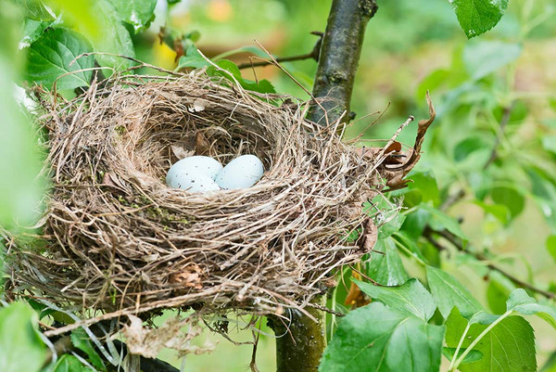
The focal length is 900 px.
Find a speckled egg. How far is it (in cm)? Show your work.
Position in the image: (193, 169)
Opposite edges: (166, 175), (221, 164)
Span in pixels = √((221 − 166)² + (175 − 164)²) = 56 px
Real span ≈ 2.9 cm
Depth = focal length × real span ÷ span in pixels = 900 × 2.9 ÷ 56 = 46.6 cm
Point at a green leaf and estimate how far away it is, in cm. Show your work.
Position in the image: (403, 298)
Opposite edges: (353, 281), (435, 306)
Span in pixels = √((435 − 353)² + (306 − 281)²) = 86 px
Real span ≈ 3.4 cm
Depth = focal length × real span ÷ span in pixels = 900 × 3.4 ÷ 86 = 35.6 cm
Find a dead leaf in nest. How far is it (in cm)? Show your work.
Position in the image: (411, 156)
Opposite edges: (385, 190), (432, 101)
Span in pixels = √((432 − 385)² + (190 − 101)²) = 101 px
Real span ≈ 4.5 cm
Depth = focal length × real span ÷ span in pixels = 900 × 4.5 ÷ 101 = 40.1 cm
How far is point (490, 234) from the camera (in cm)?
62.0
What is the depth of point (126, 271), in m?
0.347
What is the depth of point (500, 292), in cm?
53.5
